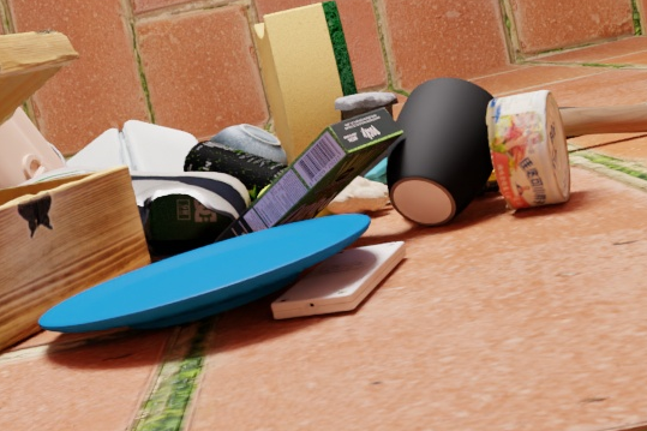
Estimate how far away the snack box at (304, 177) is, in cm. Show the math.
Opposite edges: (234, 236), (383, 109)
Physical size ≈ 15.1 cm
Apparent size = √((383 - 234)² + (236 - 109)²) = 196 px
Focal length ≈ 1100 px
Depth = focal length · physical size / apparent size = 1100 · 15.1 / 196 = 84.7 cm
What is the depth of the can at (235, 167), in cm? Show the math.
Opposite edges: (187, 154), (270, 183)
Physical size ≈ 8.7 cm
Apparent size = √((270 - 187)² + (183 - 154)²) = 88 px
Depth = focal length · physical size / apparent size = 1100 · 8.7 / 88 = 108.8 cm
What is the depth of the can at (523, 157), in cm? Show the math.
Opposite edges: (521, 92), (536, 206)
Physical size ≈ 8.6 cm
Apparent size = √((536 - 521)² + (206 - 92)²) = 115 px
Depth = focal length · physical size / apparent size = 1100 · 8.6 / 115 = 82.3 cm
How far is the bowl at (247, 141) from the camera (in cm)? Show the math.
Opposite edges: (209, 139), (287, 163)
Physical size ≈ 9.0 cm
Apparent size = √((287 - 209)² + (163 - 139)²) = 82 px
Depth = focal length · physical size / apparent size = 1100 · 9.0 / 82 = 120.7 cm
